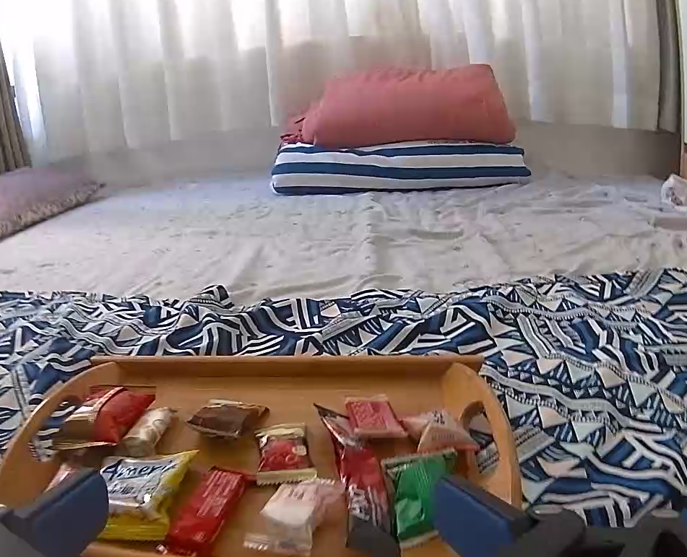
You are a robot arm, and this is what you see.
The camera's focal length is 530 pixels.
Question: Of the two, the point at (161, 143) and the point at (526, 210), which one is farther back?
Answer: The point at (161, 143) is deeper.

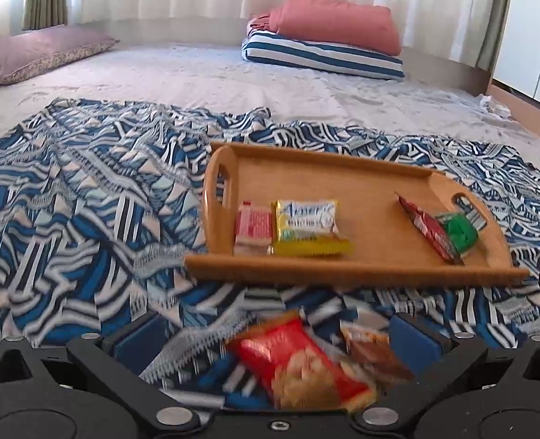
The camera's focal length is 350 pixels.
Question: Of the two, the point at (134, 414) and the point at (173, 231), which one is farther back?
Answer: The point at (173, 231) is deeper.

